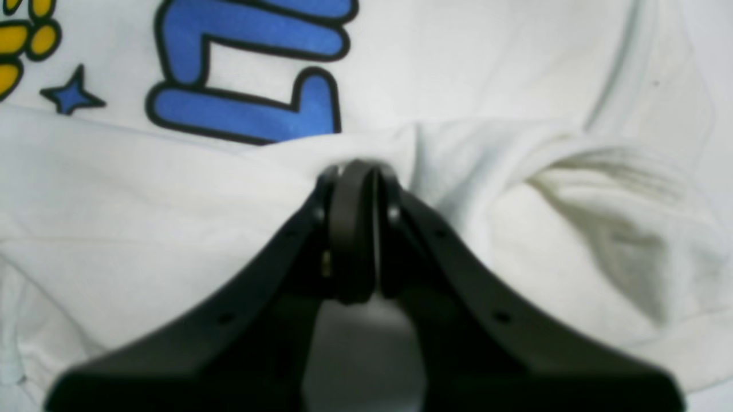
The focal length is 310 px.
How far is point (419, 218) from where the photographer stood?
0.087 meters

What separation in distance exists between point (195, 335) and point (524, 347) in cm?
5.5

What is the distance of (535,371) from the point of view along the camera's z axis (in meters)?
0.046

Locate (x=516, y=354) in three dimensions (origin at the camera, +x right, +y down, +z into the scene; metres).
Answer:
(0.023, 0.023, 0.049)

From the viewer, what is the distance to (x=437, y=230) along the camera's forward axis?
0.276 ft

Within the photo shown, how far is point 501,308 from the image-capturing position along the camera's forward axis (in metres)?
0.060

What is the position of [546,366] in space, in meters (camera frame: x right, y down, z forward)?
(0.027, 0.024, 0.047)

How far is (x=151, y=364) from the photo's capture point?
0.151 feet

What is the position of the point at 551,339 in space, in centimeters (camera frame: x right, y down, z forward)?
(3.1, 2.2, 5.3)

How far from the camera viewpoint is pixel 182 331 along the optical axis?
5.4cm

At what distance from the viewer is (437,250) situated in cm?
7.6

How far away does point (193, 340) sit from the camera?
0.051 metres

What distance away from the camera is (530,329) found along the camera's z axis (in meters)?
0.055
